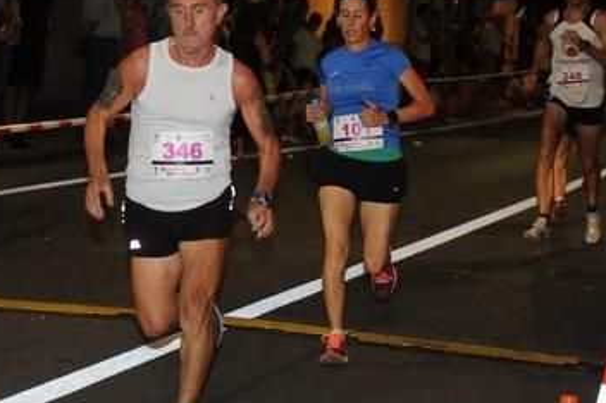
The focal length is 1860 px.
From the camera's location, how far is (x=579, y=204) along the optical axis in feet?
58.6

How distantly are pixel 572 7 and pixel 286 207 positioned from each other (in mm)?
3142

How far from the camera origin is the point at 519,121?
3349 cm

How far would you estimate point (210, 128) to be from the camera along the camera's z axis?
738 centimetres

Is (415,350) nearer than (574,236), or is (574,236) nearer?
(415,350)

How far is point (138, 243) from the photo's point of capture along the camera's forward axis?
7.38m

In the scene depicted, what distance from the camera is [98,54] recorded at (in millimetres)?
20901

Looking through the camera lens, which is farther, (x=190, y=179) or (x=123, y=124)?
(x=123, y=124)

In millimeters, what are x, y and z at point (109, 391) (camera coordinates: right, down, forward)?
(-850, 834, 8165)

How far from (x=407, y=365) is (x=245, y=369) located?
0.82 m

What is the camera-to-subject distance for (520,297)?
11.7m

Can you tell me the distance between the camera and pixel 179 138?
7345 mm

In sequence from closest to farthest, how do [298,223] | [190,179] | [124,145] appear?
[190,179] → [298,223] → [124,145]

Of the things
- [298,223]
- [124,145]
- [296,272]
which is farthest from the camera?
[124,145]

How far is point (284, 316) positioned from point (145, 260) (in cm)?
307

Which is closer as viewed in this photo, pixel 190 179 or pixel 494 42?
pixel 190 179

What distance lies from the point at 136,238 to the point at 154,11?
16443 millimetres

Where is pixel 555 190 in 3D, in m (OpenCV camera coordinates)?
(2.00, -0.09, 14.89)

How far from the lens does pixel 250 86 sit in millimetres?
7521

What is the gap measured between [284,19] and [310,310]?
14.8 m

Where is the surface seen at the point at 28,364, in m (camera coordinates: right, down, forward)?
(-1.28, 0.76, 8.68)

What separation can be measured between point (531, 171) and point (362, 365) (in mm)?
12834

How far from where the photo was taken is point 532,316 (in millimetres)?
10956
